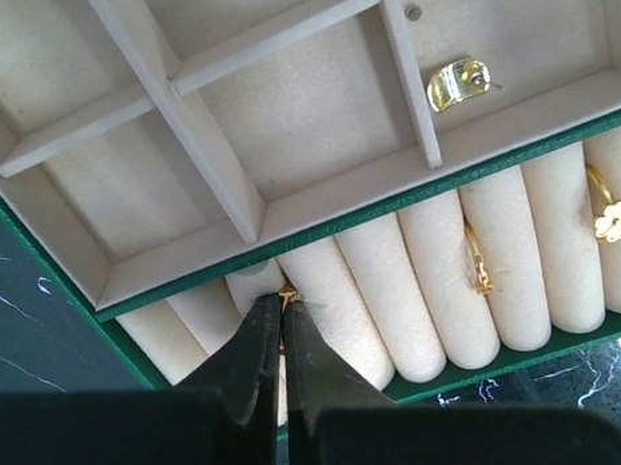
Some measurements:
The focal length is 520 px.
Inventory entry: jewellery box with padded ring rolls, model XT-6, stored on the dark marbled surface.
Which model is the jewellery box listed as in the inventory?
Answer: Model XT-6.
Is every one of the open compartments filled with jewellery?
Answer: No, most of the compartments in view are empty.
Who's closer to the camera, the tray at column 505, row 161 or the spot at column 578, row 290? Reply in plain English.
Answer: Between the spot at column 578, row 290 and the tray at column 505, row 161, the nearer to the camera turns out to be the tray at column 505, row 161.
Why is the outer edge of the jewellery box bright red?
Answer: It's green, not red.
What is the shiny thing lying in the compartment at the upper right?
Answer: It is a small gold-coloured piece of jewellery that looks like an earring.
